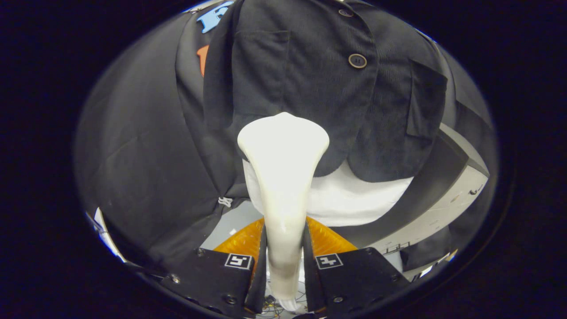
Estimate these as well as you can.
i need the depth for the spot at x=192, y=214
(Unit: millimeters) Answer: Maybe 882 mm.
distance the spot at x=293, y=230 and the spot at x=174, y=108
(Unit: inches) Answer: It's about 33.2 in.
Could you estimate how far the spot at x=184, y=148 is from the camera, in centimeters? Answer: About 68.9 cm.
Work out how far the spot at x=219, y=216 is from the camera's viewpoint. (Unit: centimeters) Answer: Close to 106.4 cm.
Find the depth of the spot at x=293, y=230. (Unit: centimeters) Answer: The depth is 10.9 cm.
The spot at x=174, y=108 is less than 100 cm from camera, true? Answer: Yes
